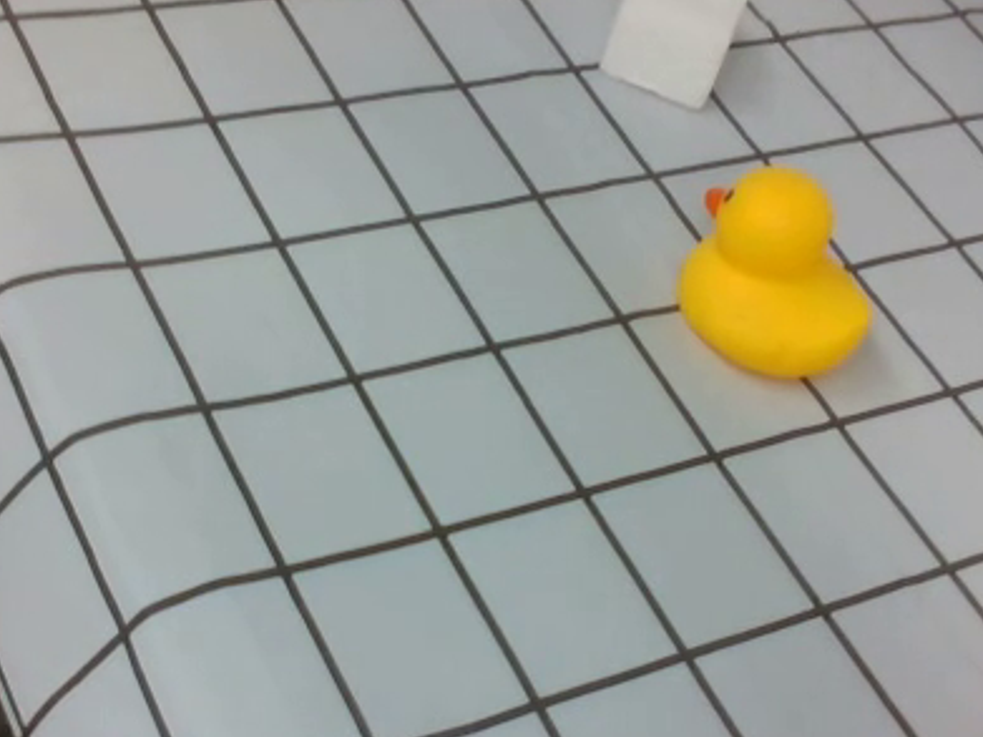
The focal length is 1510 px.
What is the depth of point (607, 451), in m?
0.378
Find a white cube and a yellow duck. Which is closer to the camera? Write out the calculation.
White cube: at (682, 6), depth ~ 45.1 cm
Yellow duck: at (765, 290), depth ~ 39.3 cm
Depths: 39.3 < 45.1
Answer: yellow duck
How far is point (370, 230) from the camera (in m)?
0.406
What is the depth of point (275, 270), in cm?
39.0
